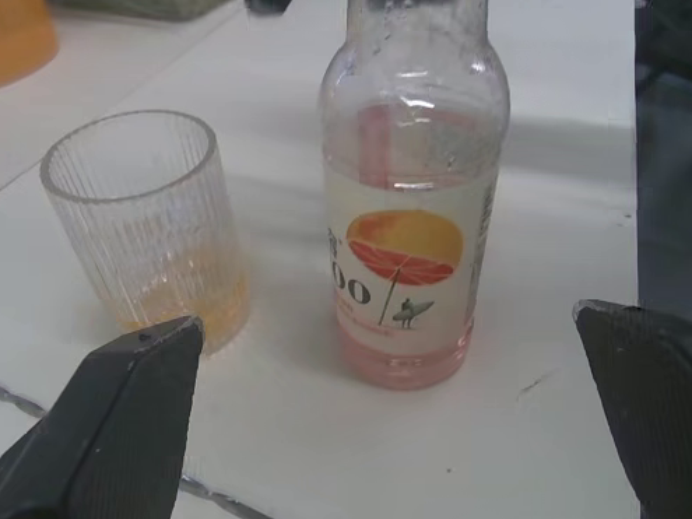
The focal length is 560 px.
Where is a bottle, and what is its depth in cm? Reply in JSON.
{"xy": [415, 101], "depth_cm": 16.2}
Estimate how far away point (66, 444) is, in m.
0.061
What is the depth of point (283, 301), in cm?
28.0
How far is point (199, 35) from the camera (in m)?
0.528
